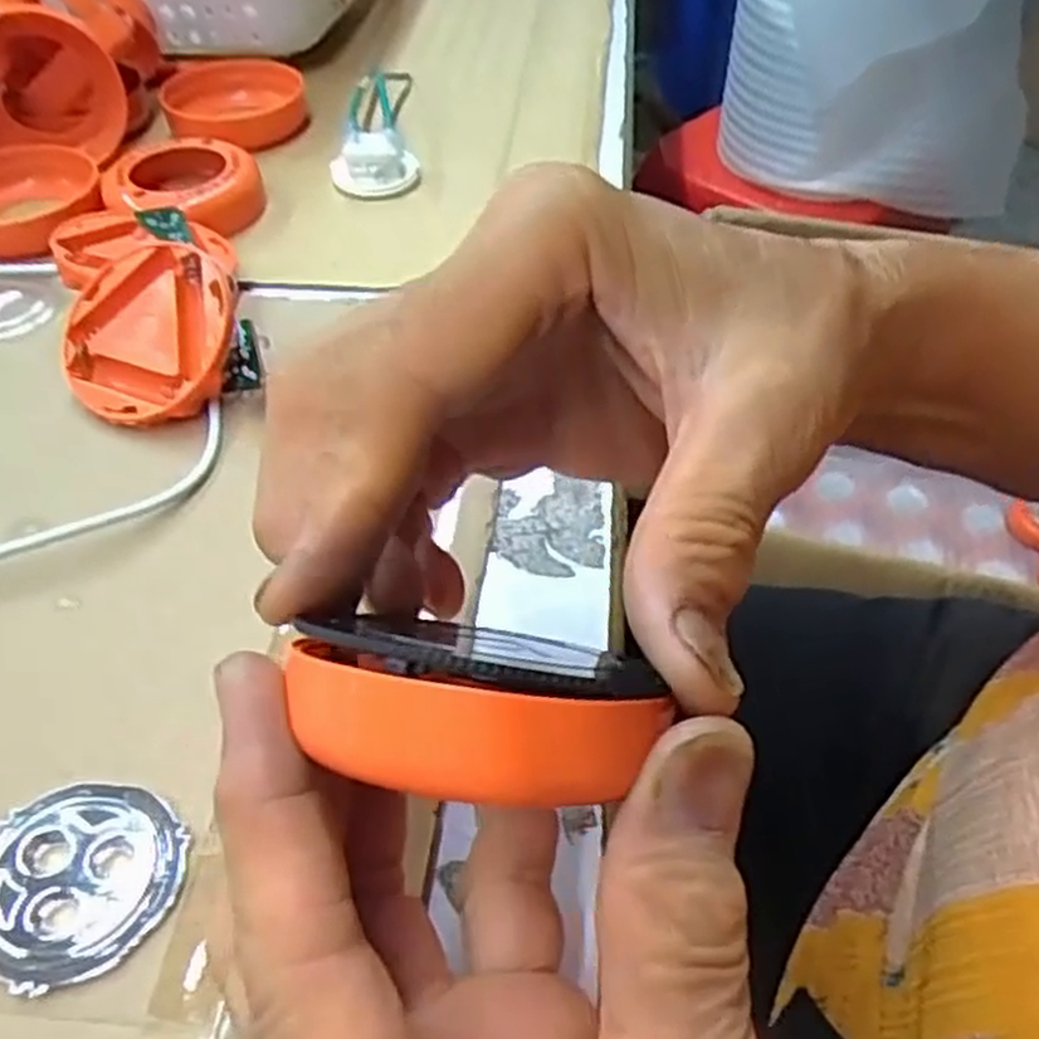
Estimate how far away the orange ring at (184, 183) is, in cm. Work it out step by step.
Edge pixels: (103, 175), (263, 213)
Real size ≈ 7.2 cm
Size in the image = √((263 - 103)² + (213 - 175)²) = 164 px
Focal length ≈ 950 px
Depth = focal length · real size / size in the image = 950 · 7.2 / 164 = 41.7 cm
